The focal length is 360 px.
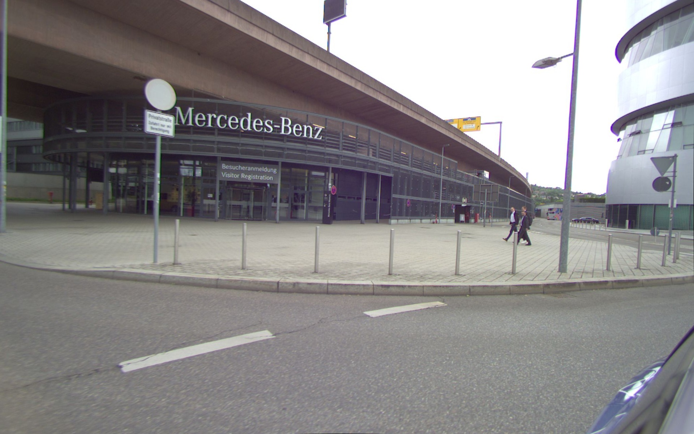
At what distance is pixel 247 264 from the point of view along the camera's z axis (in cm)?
763

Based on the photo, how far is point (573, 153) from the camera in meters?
8.36

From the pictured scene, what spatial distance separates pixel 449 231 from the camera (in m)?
24.4

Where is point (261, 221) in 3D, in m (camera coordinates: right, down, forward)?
(-5.50, 0.53, 24.24)

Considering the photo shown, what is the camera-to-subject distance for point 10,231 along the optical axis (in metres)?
12.9

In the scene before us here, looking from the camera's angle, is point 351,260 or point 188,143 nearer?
point 351,260

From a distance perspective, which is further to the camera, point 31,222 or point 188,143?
point 188,143

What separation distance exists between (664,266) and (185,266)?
39.8 feet

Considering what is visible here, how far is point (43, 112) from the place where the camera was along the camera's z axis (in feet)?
86.6

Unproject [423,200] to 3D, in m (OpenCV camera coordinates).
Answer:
(8.00, -1.18, 35.45)

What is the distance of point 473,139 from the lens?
51.4m

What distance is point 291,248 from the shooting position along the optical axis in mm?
11265

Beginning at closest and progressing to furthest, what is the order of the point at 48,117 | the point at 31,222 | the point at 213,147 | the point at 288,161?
the point at 31,222 < the point at 213,147 < the point at 288,161 < the point at 48,117

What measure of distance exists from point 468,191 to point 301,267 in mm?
43572

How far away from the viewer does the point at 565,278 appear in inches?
291

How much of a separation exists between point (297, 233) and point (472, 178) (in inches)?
1479

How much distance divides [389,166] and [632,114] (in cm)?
5679

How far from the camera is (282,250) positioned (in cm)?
1051

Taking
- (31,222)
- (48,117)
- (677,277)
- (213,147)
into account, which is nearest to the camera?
(677,277)

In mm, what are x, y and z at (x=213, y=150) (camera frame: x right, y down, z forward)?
(-7802, -3613, 21688)

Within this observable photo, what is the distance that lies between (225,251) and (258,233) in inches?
250

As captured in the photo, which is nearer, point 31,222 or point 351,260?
point 351,260

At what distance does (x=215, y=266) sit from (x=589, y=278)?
25.5ft
